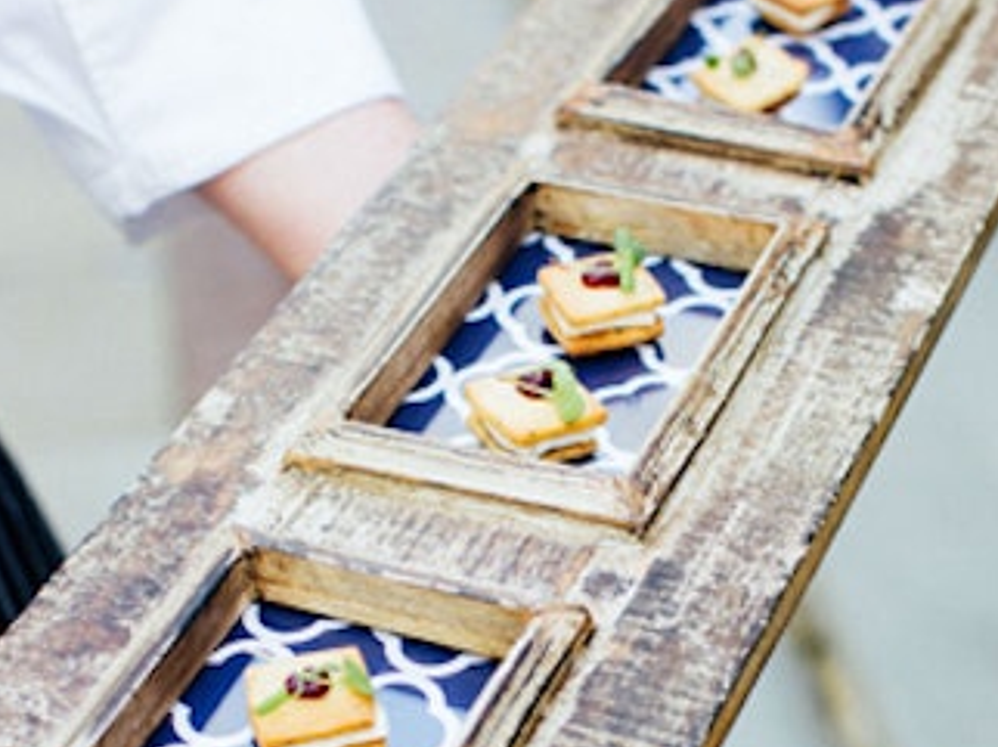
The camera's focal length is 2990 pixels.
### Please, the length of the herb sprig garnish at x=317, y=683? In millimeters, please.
32 millimeters

